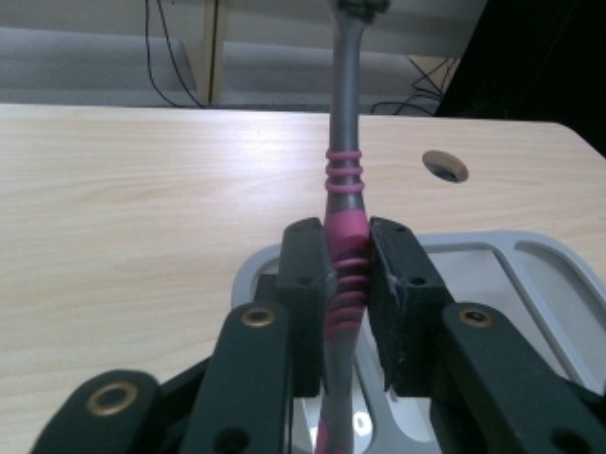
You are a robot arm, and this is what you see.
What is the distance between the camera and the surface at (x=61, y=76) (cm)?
143.4cm
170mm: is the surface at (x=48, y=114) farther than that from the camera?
yes
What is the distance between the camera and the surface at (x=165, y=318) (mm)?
239mm
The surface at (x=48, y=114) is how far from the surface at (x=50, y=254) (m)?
0.148m
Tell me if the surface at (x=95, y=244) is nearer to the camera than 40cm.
yes
